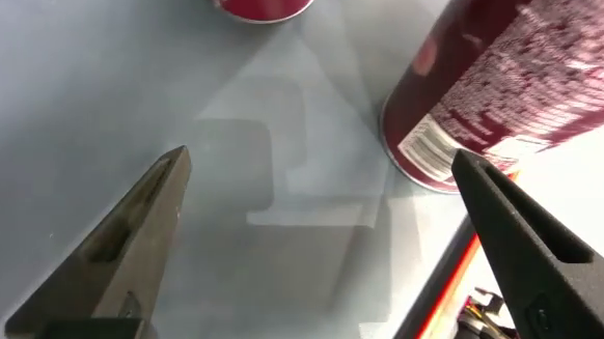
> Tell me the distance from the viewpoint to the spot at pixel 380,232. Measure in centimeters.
About 15.7 cm.
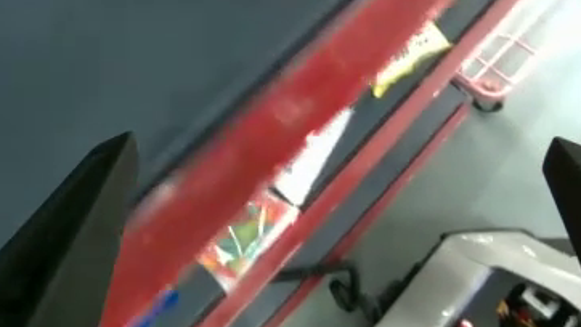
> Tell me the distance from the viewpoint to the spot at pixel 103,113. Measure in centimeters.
About 21.9 cm.
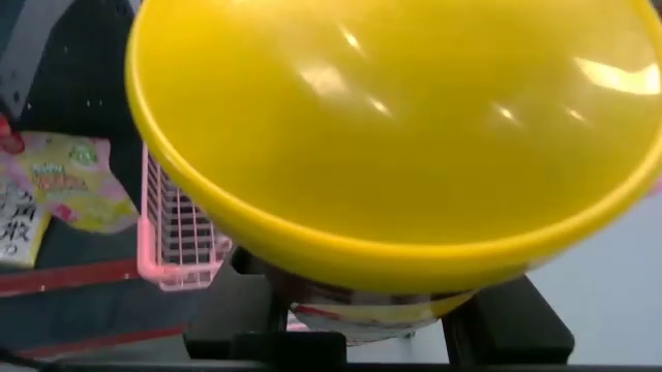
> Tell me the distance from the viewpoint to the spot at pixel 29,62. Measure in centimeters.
About 28.8 cm.
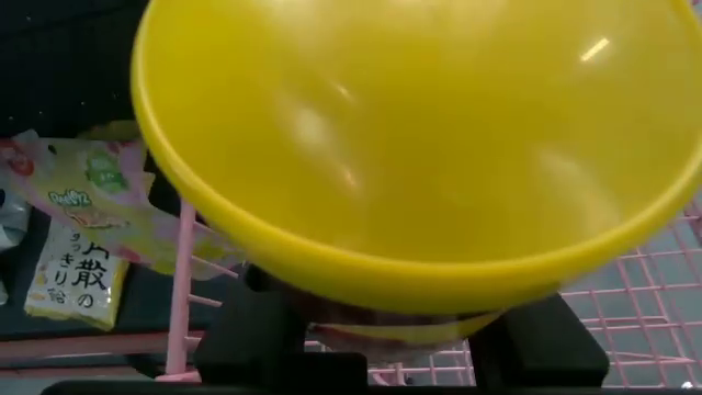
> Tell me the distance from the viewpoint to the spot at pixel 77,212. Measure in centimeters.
About 31.9 cm.
